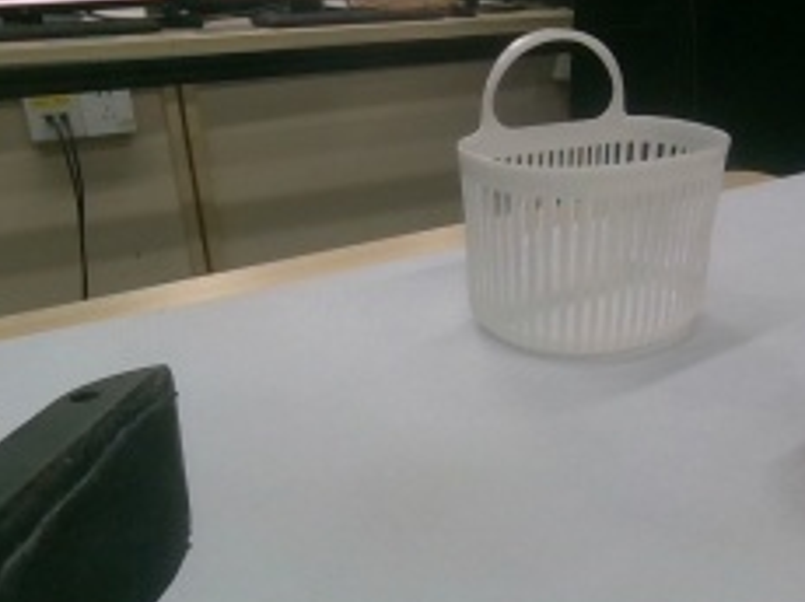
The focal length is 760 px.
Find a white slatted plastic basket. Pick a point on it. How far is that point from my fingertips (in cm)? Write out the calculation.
Where the fingertips would meet: pixel (524, 397), depth ≈ 11.4 cm
White slatted plastic basket: pixel (596, 190), depth ≈ 32.4 cm
Ahead = object depth - fingertip depth = 32.4 - 11.4 = 21.0 cm
Right of the fingertips ≈ 4.9 cm
Down from the fingertips ≈ -7.4 cm
Total distance = √(ahead² + right² + down²) = √(21.0² + 4.9² + (-7.4)²) = 22.8 cm
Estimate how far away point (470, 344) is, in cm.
38.1
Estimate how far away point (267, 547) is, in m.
0.253
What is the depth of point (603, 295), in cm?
34.9
